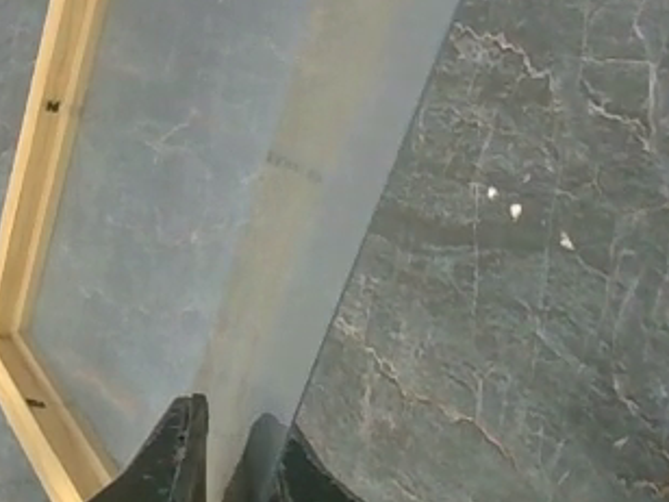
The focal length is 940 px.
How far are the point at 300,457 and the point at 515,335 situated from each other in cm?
7.8

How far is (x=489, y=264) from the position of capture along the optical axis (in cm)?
18.6

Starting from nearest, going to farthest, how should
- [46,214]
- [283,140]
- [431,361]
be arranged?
[431,361]
[283,140]
[46,214]

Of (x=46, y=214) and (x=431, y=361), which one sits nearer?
(x=431, y=361)

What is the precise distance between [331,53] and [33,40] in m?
0.229

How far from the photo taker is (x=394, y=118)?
0.698 ft

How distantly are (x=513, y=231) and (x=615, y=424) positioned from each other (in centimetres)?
4.2

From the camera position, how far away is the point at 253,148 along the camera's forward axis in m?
0.257

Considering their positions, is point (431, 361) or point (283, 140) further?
point (283, 140)

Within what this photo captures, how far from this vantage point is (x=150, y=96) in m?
0.312

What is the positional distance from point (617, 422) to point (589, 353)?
0.51 inches

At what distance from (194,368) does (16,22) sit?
24.4 cm

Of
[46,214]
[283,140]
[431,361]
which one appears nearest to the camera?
[431,361]

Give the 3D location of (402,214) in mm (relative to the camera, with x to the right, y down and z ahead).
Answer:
(14, -8, 207)

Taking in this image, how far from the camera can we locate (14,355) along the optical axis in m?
0.368

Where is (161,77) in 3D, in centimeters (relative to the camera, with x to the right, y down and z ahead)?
(-5.7, -5.7, 30.7)

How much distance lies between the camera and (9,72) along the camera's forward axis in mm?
436

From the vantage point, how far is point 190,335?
27.3cm

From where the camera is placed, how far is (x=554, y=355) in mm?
172

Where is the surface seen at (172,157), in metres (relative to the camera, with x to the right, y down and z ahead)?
(-0.052, -0.029, 0.296)

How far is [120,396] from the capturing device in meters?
0.305

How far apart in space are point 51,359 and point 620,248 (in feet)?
0.830
